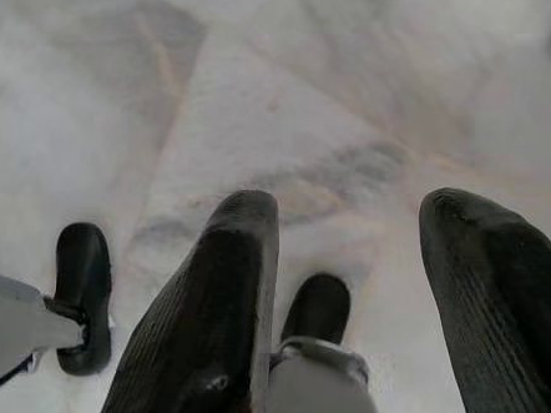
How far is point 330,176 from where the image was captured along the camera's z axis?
681 millimetres

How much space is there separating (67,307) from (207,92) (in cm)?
33.4

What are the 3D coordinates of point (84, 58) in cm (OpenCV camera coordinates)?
(-28.8, -22.3, 74.4)

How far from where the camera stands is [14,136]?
73.9 centimetres

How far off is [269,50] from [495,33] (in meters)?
0.306

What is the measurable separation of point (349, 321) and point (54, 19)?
62.9cm

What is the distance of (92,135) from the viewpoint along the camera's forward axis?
28.52 inches

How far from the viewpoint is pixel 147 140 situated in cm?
71.5

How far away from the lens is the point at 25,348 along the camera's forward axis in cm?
47.0

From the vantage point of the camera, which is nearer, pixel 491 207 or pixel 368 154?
pixel 491 207

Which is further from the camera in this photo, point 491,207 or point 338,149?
point 338,149

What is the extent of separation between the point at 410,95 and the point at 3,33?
0.632 meters

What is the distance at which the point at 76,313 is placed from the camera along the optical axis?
1.991 ft

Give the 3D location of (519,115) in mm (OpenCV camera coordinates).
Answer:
(317, -119, 652)

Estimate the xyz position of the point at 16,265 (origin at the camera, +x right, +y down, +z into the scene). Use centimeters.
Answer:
(-36.3, 8.1, 71.7)

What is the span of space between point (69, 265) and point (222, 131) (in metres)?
0.265

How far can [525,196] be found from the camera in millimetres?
648

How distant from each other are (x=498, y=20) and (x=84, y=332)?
0.660 metres

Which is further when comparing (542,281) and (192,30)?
(192,30)

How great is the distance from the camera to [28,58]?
759mm

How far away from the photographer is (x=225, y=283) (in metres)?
0.064
